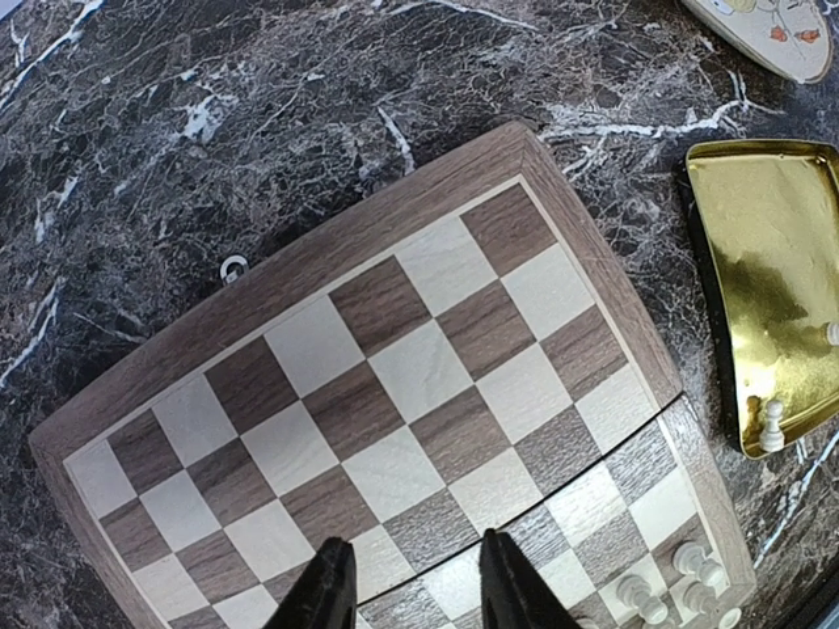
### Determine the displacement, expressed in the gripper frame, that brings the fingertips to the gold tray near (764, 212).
212 mm to the right / 60 mm up / 154 mm forward

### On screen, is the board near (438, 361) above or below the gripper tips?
Above

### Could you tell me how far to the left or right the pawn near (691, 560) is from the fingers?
129 mm to the right

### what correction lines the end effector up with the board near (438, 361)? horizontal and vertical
9 mm to the right / 1 mm up

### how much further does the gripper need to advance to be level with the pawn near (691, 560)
Approx. 38 mm

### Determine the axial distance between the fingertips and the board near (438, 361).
Approx. 89 mm

